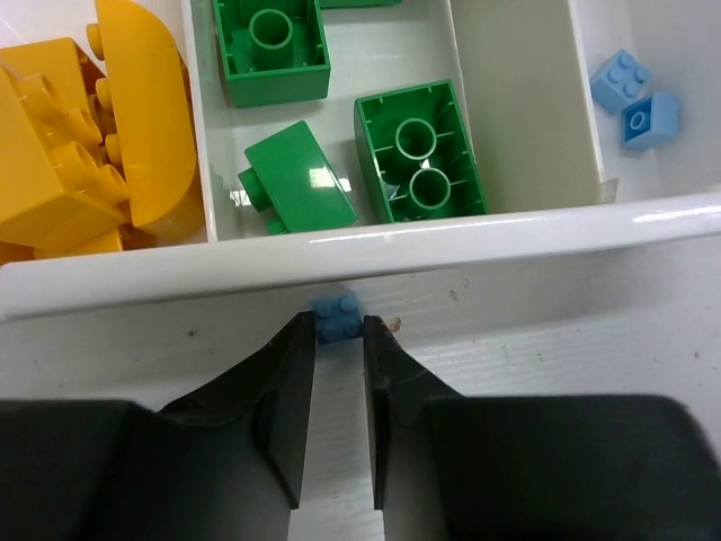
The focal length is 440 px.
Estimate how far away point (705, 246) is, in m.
0.179
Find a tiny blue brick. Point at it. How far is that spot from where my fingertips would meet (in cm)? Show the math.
Where the fingertips would meet: at (345, 325), depth ≈ 14.9 cm
Tiny blue brick: at (649, 123), depth ≈ 15.9 cm
Ahead = object depth - fingertip depth = 15.9 - 14.9 = 1.0 cm
Right of the fingertips ≈ 11.0 cm
Down from the fingertips ≈ -7.2 cm
Straight-line distance = √(ahead² + right² + down²) = √(1.0² + 11.0² + (-7.2)²) = 13.2 cm
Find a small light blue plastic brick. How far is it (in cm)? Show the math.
Location: (620, 81)
Edge pixels: (602, 67), (637, 99)
Size in pixels = √((637 - 602)² + (99 - 67)²) = 47 px
True size ≈ 1.8 cm
Depth = focal length · true size / size in pixels = 440 · 1.8 / 47 = 16.9 cm
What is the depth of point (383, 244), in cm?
6.4
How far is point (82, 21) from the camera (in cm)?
14.8
